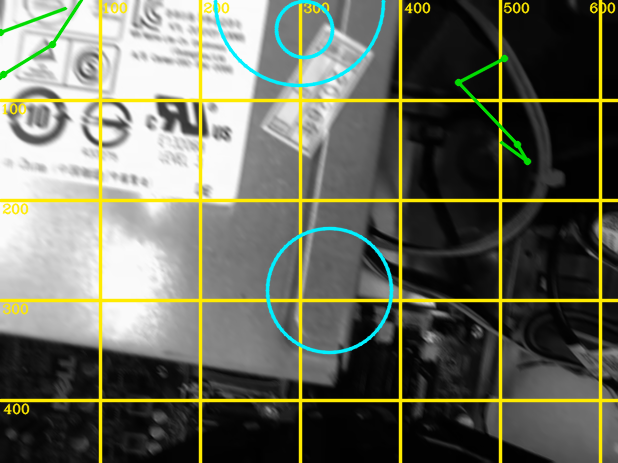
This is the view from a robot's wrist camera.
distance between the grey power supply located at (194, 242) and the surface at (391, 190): 16.7 centimetres
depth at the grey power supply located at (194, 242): 4.6 centimetres
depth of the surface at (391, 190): 20.0 centimetres
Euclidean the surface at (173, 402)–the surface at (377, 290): 11.6 centimetres
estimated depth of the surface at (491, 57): 15.3 centimetres
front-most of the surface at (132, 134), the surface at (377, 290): the surface at (132, 134)
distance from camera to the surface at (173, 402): 18.6 centimetres
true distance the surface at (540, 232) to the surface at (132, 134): 20.3 centimetres
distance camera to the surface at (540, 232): 19.3 centimetres
